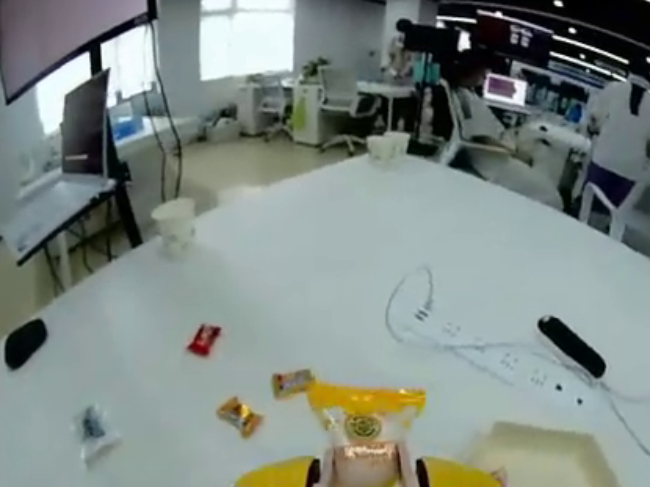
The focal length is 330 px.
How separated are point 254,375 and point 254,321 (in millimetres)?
82

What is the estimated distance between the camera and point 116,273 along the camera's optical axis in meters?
0.512

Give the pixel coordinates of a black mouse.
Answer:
[24, 342]

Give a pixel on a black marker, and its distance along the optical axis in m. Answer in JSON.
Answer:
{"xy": [570, 345], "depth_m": 0.327}

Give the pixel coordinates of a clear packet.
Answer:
[94,426]

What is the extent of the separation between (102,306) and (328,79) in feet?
11.373

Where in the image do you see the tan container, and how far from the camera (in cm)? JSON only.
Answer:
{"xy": [552, 484], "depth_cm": 19.0}

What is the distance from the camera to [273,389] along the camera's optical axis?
317 mm

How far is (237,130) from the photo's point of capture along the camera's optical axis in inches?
176.55

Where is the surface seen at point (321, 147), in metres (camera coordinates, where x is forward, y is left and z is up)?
(3.804, 0.056, 1.126)

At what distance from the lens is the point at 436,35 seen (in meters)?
3.075

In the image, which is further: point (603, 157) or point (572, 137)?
point (572, 137)

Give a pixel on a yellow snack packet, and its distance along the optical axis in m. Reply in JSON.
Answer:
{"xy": [364, 426], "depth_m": 0.120}

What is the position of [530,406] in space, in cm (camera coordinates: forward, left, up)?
(27.5, -21.9, -16.9)

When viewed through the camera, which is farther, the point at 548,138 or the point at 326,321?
the point at 548,138

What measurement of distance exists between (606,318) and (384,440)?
50.3cm

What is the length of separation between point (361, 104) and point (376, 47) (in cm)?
342.3

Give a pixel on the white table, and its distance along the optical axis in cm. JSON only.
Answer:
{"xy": [332, 254], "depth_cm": 52.5}

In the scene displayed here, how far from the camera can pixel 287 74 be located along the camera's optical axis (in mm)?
4748

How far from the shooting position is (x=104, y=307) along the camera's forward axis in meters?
0.435

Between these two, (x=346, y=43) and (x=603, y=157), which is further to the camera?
(x=346, y=43)

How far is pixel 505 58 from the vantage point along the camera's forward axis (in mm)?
2046

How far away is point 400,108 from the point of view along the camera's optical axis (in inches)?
144.43
